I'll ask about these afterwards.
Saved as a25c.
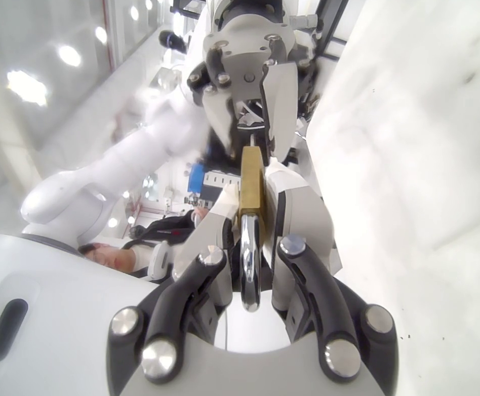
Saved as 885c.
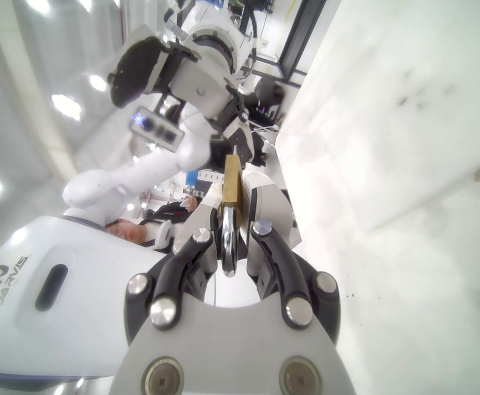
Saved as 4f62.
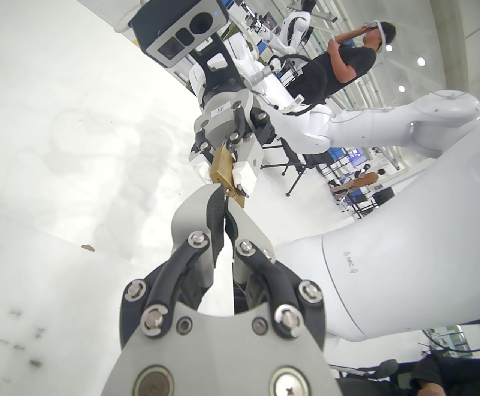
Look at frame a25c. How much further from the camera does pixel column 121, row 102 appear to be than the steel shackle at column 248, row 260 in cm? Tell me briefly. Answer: Just about 483.7 cm.
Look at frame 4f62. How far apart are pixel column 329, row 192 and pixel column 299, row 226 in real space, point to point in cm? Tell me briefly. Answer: Looks like 285.7 cm.
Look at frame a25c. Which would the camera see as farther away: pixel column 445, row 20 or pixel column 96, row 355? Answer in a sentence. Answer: It's pixel column 96, row 355.
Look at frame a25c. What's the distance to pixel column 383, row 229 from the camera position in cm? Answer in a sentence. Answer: I'd estimate 26.5 cm.
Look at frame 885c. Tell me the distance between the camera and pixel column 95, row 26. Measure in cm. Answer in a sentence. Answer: The camera is 326.9 cm from pixel column 95, row 26.
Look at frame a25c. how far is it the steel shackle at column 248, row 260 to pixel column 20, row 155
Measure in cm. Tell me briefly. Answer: About 491.6 cm.
